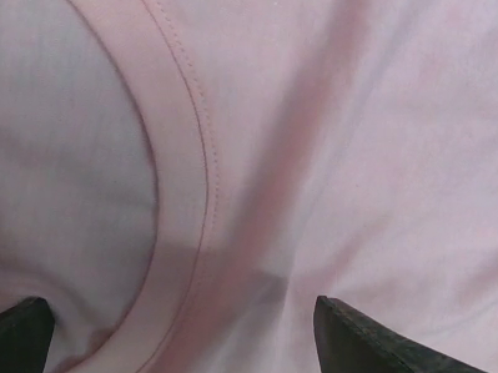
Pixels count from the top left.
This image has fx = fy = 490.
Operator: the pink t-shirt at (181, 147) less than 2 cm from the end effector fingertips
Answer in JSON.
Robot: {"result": false}
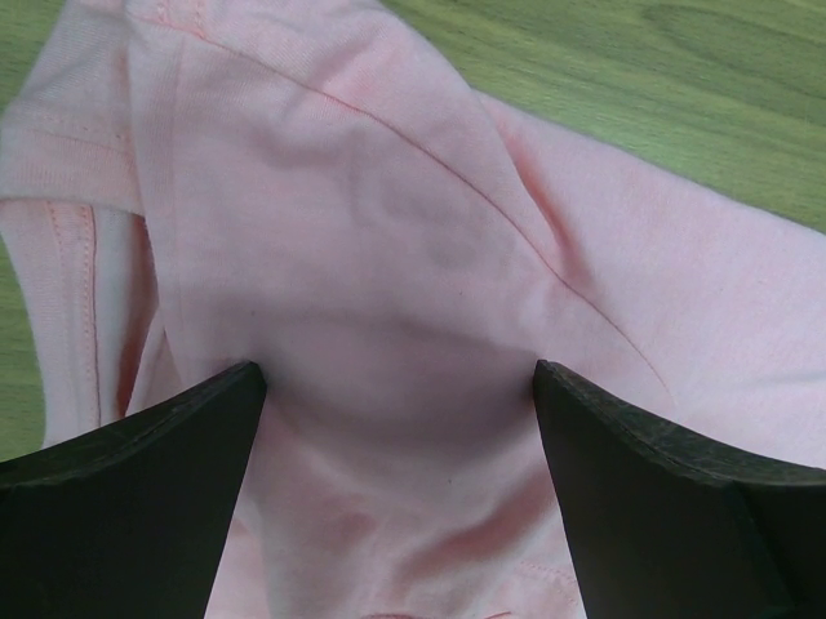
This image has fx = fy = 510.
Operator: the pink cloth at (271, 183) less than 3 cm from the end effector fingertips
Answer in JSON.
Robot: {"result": false}
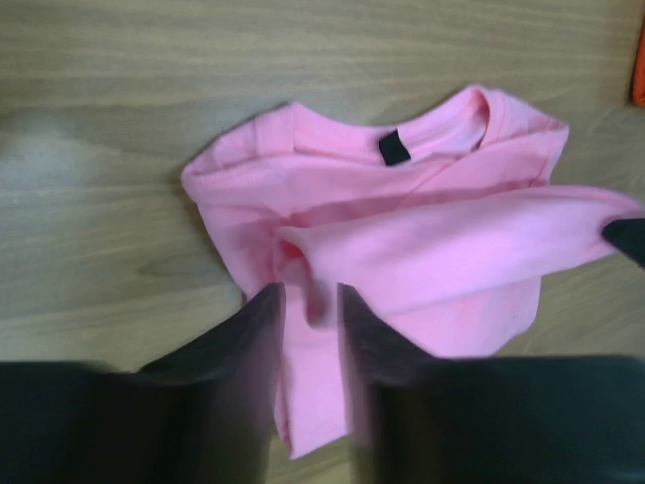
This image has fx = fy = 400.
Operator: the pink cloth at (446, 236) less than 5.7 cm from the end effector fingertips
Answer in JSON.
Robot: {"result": false}
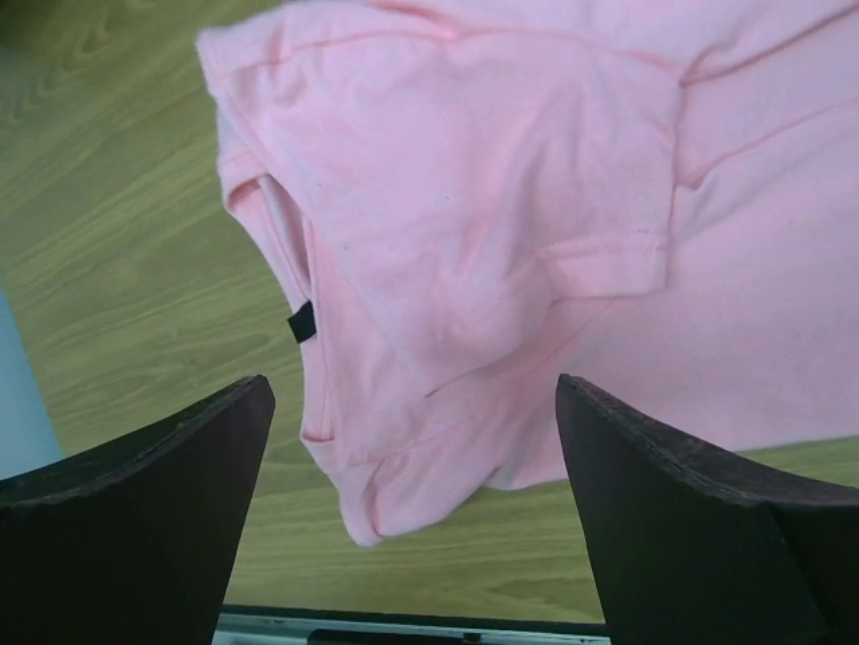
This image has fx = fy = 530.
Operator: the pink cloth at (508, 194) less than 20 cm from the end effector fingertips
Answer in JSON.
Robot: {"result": true}
